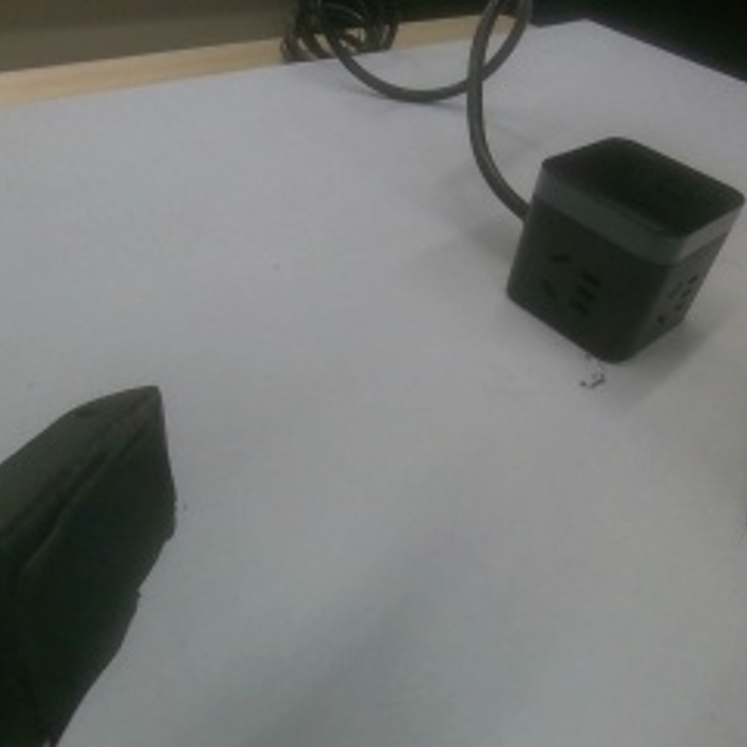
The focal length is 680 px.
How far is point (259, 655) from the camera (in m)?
0.156
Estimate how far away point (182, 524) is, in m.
0.179
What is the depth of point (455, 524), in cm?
19.2
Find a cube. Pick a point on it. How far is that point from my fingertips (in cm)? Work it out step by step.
Where the fingertips would meet: pixel (453, 418), depth ~ 11.4 cm
Cube: pixel (624, 250), depth ~ 22.7 cm
Forward = object depth - fingertip depth = 22.7 - 11.4 = 11.3 cm
Right of the fingertips ~ 6.7 cm
Down from the fingertips ~ -4.9 cm
Distance = sqrt(forward**2 + right**2 + down**2) = sqrt(11.3**2 + 6.7**2 + (-4.9)**2) = 14.0 cm
